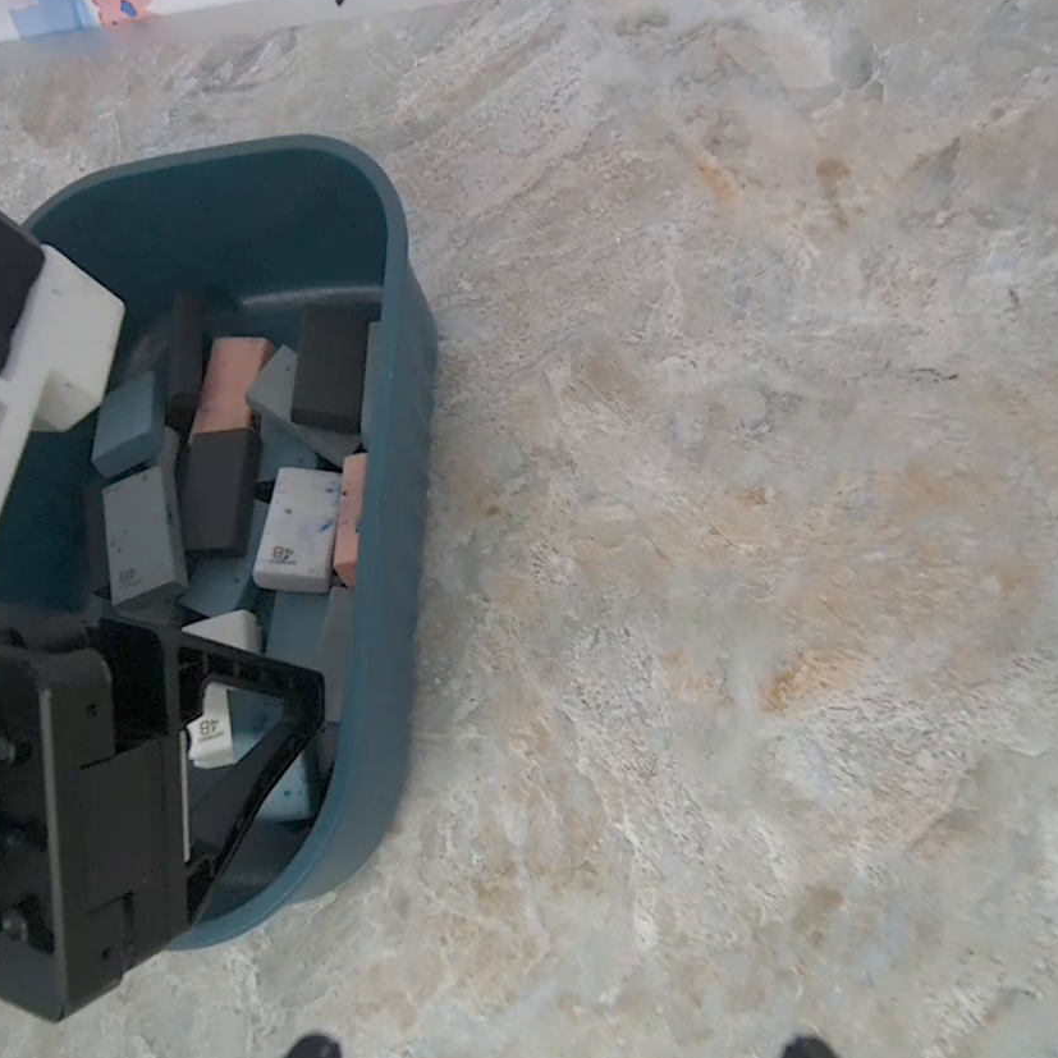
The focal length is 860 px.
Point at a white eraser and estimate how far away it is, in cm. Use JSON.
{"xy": [293, 560], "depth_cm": 29.6}
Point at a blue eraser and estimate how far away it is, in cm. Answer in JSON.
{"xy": [131, 407], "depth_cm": 33.3}
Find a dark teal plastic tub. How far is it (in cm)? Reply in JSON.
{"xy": [276, 220], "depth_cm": 32.3}
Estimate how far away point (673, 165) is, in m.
0.338
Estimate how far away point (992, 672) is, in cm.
26.0
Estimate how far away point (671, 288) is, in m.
0.322
